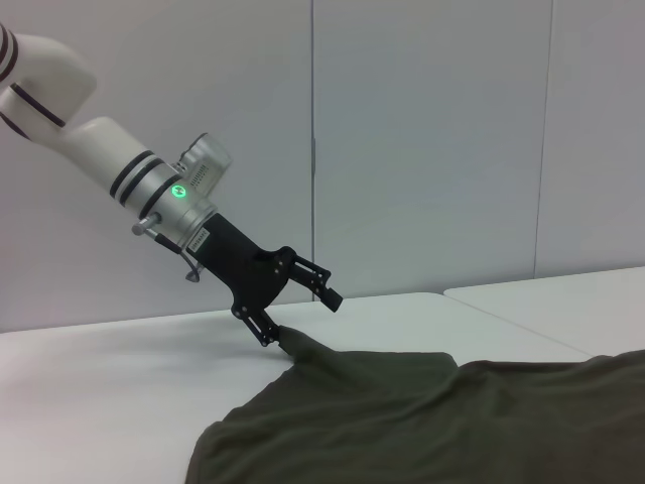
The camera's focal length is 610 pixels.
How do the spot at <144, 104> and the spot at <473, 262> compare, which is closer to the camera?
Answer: The nearer to the camera, of the spot at <144, 104> and the spot at <473, 262>, is the spot at <144, 104>.
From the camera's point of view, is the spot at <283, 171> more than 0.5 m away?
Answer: yep
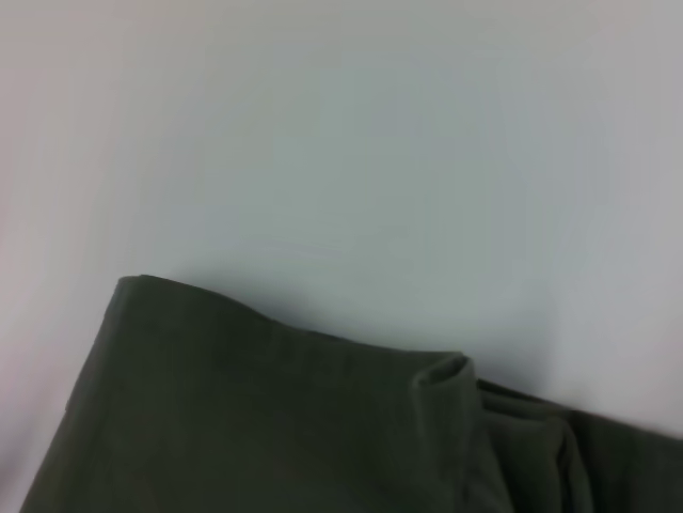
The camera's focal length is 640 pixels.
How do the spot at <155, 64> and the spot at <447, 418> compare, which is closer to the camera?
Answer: The nearer to the camera, of the spot at <155, 64> and the spot at <447, 418>, is the spot at <447, 418>.
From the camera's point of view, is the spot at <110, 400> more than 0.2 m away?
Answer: yep
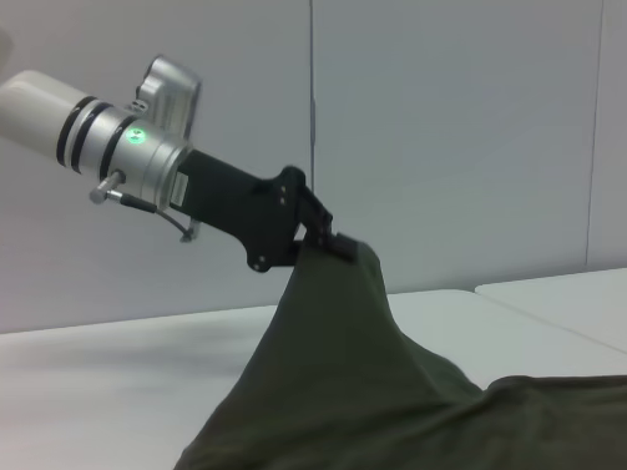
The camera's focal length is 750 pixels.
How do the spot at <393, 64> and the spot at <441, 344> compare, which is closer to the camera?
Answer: The nearer to the camera, of the spot at <393, 64> and the spot at <441, 344>, is the spot at <441, 344>.
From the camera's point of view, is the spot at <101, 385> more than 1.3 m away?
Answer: nope
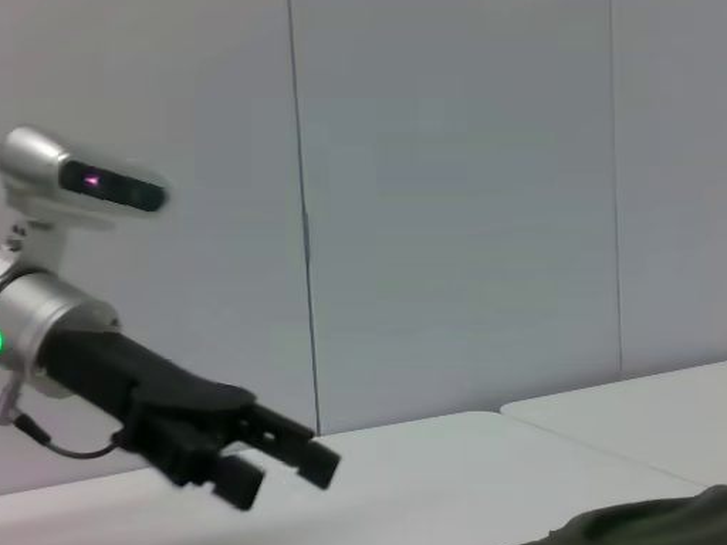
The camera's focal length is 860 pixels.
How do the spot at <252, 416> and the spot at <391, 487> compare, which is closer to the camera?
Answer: The nearer to the camera, of the spot at <252, 416> and the spot at <391, 487>, is the spot at <252, 416>.
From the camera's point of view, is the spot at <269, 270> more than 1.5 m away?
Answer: nope
